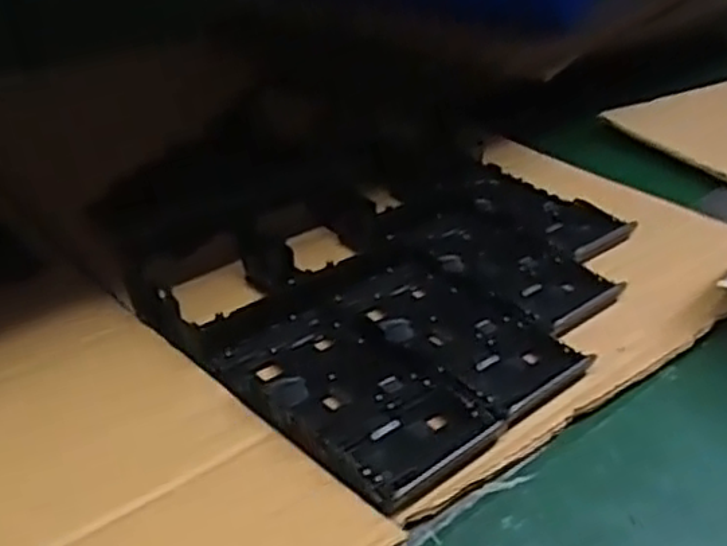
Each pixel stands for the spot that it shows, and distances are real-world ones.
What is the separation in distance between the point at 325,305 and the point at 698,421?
0.21 metres

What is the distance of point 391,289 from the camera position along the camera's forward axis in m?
0.49

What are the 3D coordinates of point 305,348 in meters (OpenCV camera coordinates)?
(-0.030, 0.040, 0.443)

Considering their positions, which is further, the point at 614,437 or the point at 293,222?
the point at 293,222

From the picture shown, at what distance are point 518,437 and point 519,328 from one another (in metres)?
0.08

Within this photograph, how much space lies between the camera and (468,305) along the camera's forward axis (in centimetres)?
47.9

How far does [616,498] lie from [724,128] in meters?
0.83

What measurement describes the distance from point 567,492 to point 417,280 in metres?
0.17

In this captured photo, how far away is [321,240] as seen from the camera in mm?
555

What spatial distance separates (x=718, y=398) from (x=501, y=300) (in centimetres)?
12.8

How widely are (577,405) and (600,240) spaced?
187 millimetres

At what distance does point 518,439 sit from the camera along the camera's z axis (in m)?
0.39

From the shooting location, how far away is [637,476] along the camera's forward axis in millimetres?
399

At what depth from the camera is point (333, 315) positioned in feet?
1.54

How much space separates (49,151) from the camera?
2.040 feet

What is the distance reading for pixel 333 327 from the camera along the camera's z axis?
458 millimetres

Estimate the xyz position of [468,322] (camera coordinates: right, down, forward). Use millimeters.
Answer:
(58, 27, 466)

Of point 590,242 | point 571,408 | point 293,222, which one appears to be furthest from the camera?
point 590,242

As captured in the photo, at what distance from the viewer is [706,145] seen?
111.0 centimetres

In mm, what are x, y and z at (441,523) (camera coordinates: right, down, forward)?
(33, 107, 358)

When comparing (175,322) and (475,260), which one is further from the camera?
(475,260)

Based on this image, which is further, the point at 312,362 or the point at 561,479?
the point at 312,362

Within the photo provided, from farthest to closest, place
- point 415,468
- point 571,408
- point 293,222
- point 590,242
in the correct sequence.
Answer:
point 590,242
point 293,222
point 571,408
point 415,468
